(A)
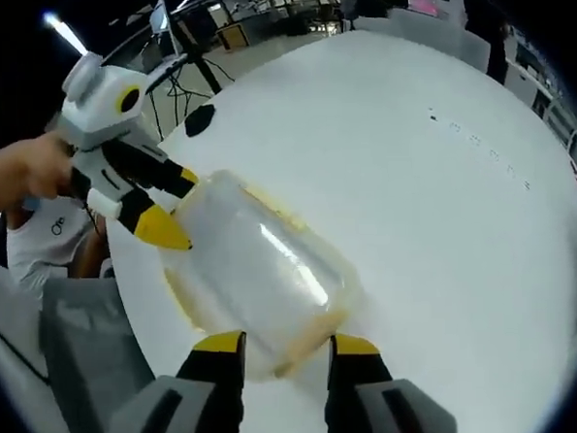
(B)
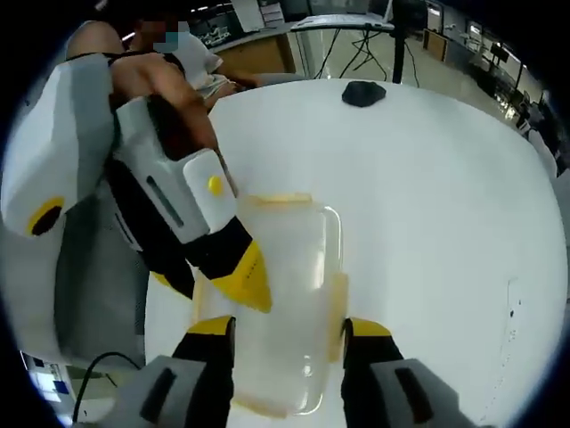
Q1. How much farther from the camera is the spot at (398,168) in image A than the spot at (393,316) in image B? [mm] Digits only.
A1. 67

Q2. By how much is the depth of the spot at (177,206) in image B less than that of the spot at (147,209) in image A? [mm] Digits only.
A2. 67

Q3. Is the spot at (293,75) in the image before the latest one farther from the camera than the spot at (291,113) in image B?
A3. yes

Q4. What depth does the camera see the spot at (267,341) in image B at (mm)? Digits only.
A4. 179

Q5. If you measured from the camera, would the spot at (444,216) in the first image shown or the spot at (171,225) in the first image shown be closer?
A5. spot at (171,225) in the first image shown

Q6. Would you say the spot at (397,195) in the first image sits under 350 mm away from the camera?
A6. yes

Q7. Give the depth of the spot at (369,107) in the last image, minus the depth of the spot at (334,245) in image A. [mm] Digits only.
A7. 66

